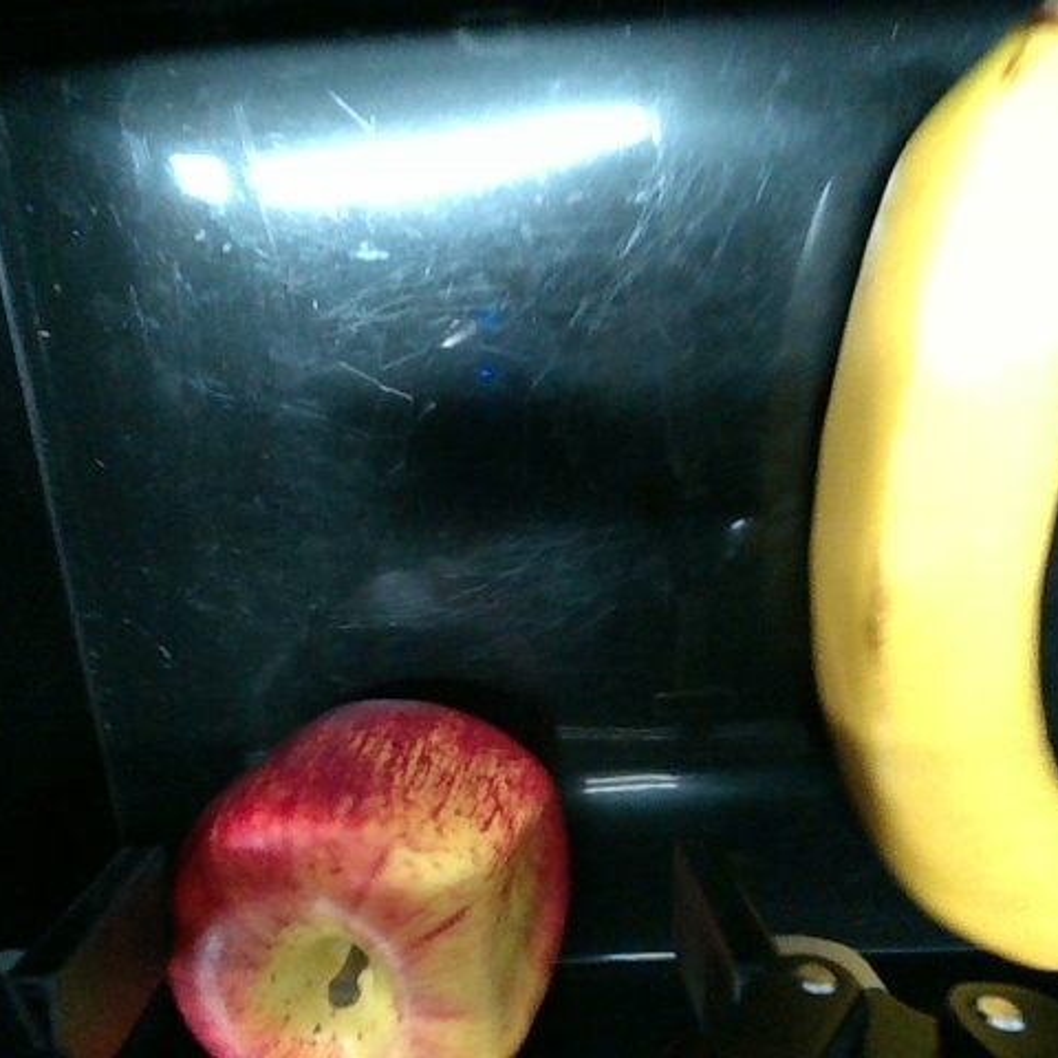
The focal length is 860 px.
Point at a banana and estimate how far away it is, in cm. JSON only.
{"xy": [970, 508], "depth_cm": 15.2}
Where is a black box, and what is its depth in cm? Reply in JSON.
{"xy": [430, 441], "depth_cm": 17.8}
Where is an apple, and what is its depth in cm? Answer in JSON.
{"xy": [369, 882], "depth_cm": 13.8}
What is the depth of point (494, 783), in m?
0.156
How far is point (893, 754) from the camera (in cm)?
16.8
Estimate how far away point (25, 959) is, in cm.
11.4
